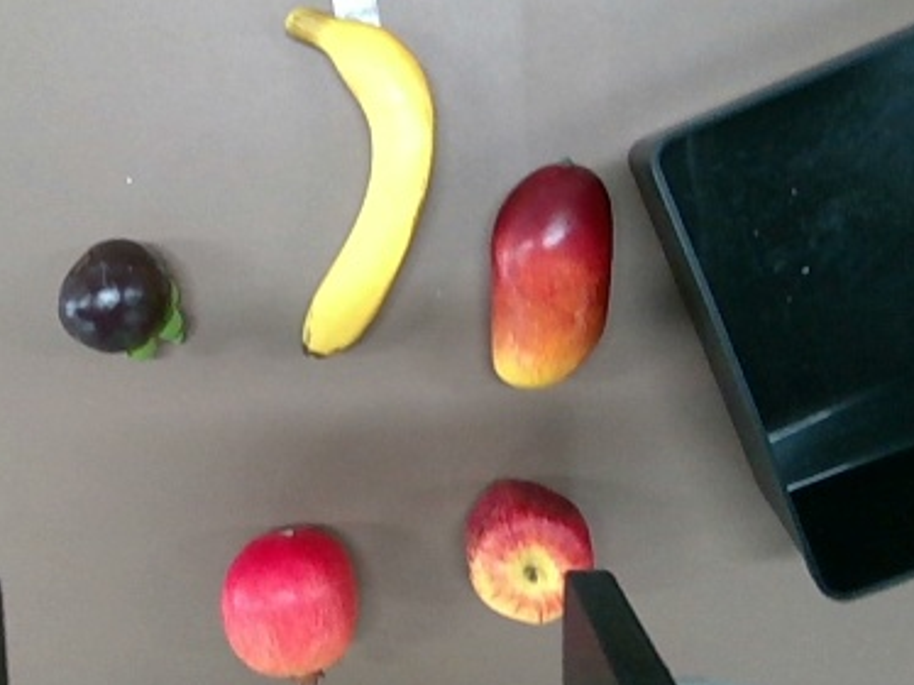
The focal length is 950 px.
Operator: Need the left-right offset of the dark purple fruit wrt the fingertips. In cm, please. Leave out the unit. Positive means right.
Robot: -11.3
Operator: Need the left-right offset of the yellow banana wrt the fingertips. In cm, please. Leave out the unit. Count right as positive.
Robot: 2.4
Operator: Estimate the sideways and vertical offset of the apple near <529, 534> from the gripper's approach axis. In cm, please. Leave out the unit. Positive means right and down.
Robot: (10.4, 12.2)
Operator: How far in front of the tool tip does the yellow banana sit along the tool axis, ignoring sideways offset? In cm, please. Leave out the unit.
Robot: 34.3
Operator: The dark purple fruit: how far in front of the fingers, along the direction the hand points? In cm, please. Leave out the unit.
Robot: 33.5
